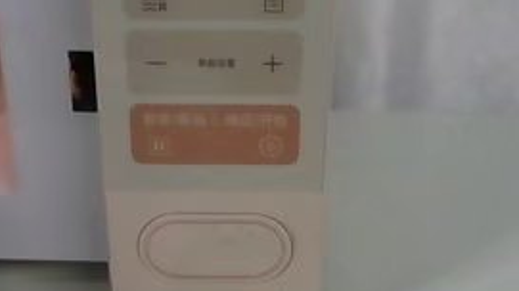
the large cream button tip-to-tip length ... 57mm
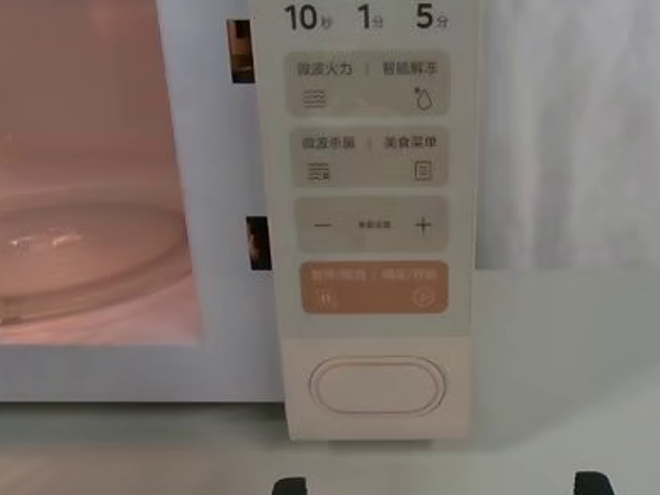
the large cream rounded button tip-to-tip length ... 58mm
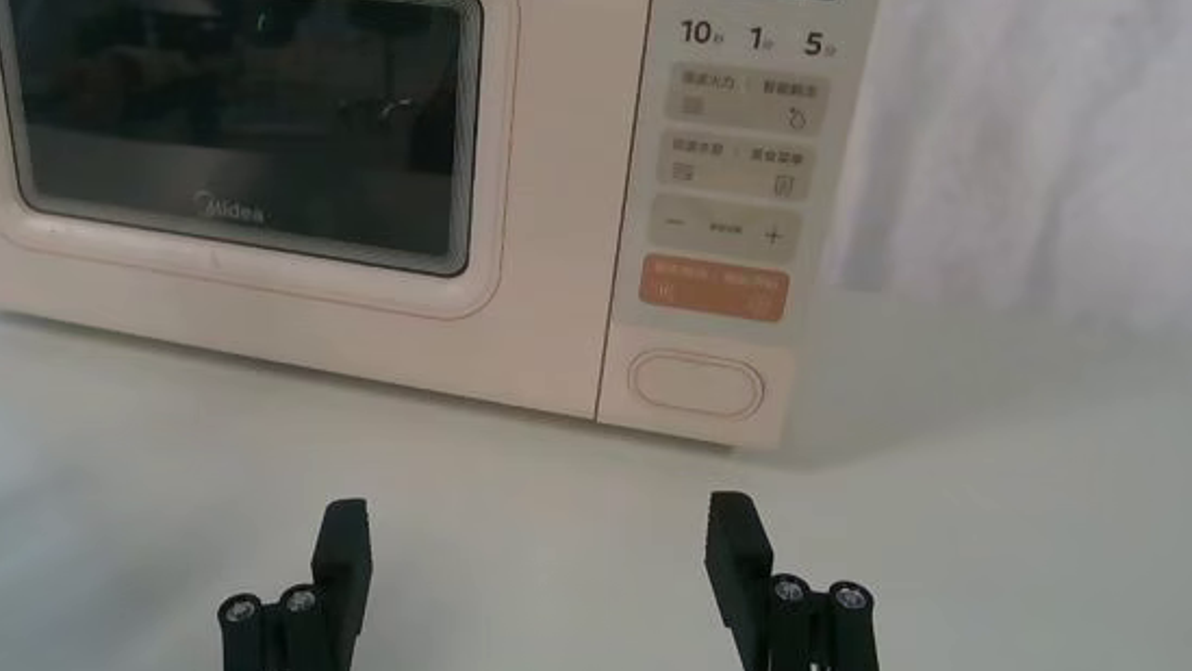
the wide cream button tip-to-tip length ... 59mm
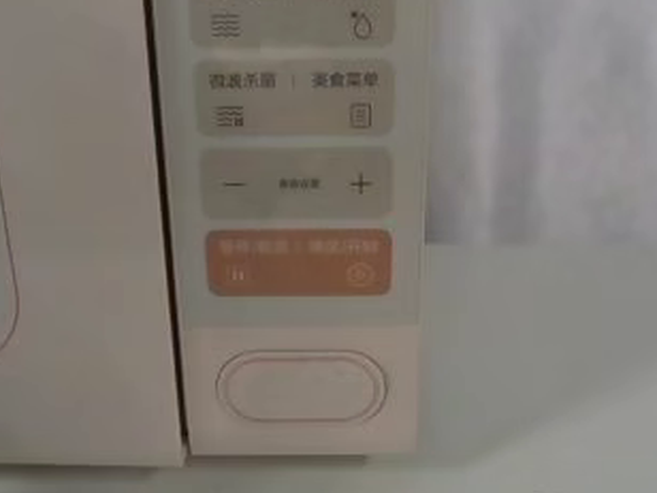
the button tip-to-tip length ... 58mm
